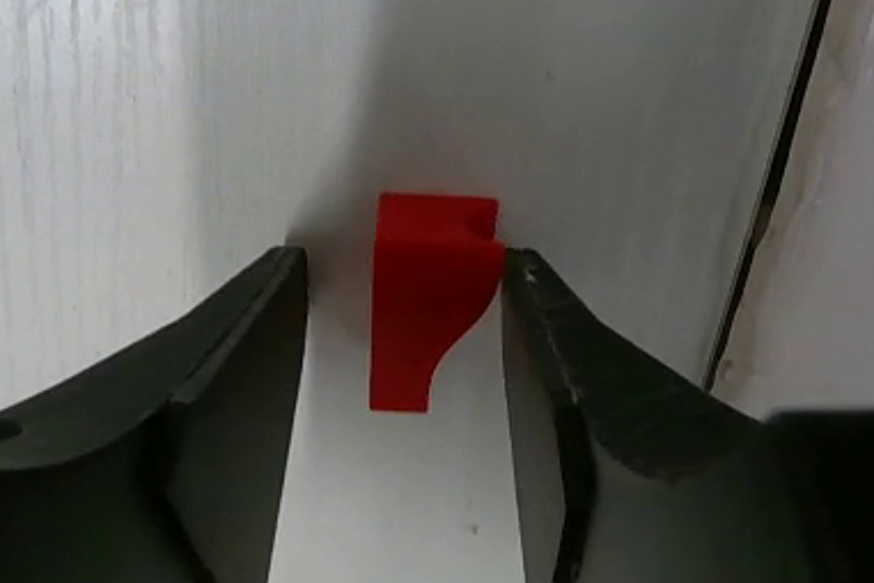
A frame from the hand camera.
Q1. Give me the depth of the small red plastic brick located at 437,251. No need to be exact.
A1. 13 cm.

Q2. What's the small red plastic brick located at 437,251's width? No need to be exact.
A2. 2 cm.

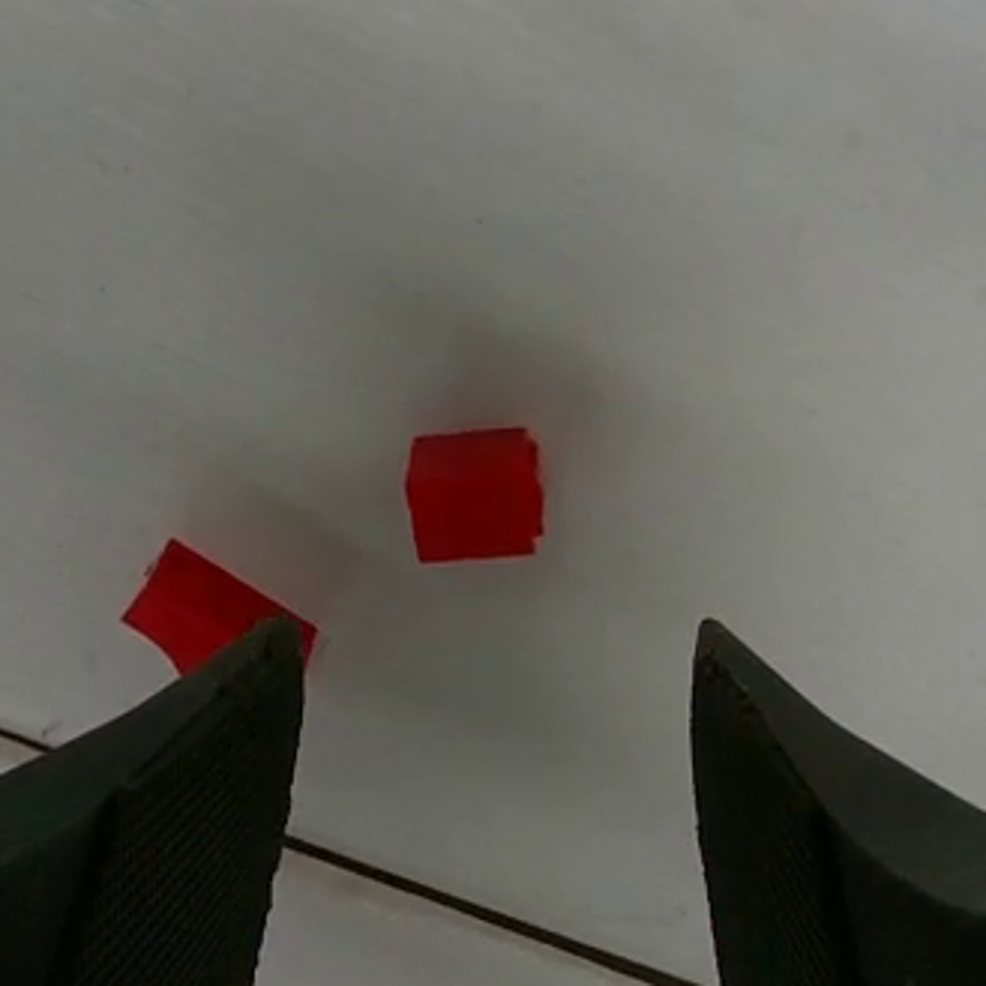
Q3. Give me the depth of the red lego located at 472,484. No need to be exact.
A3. 19 cm.

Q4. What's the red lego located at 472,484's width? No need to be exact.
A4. 2 cm.

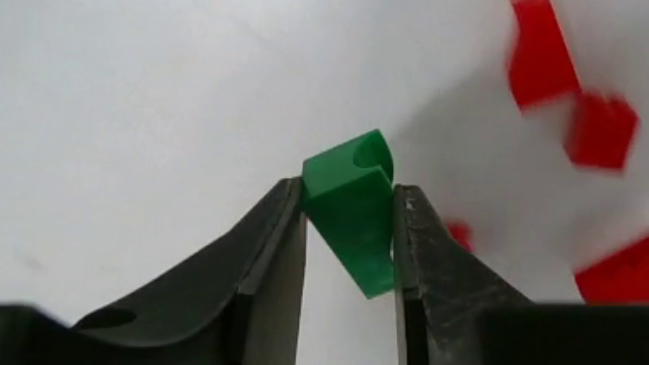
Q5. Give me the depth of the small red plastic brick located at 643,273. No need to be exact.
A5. 21 cm.

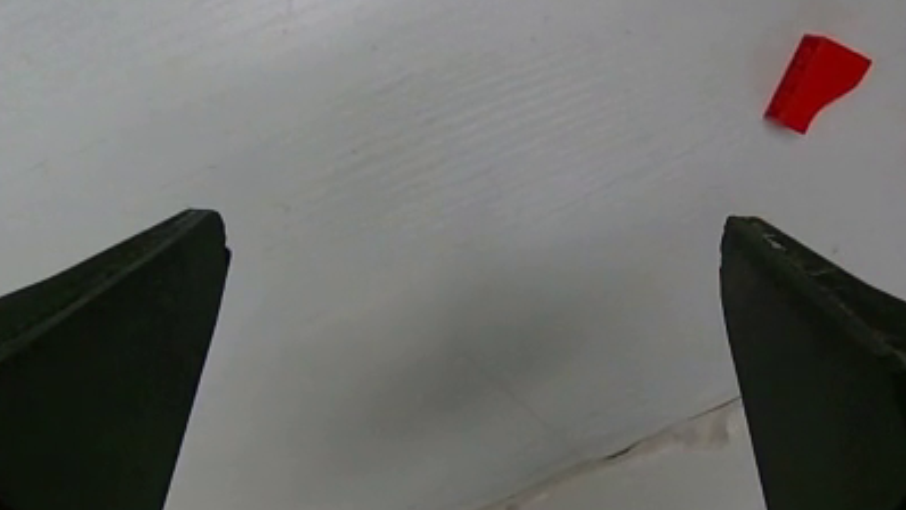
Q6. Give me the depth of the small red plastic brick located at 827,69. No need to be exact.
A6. 29 cm.

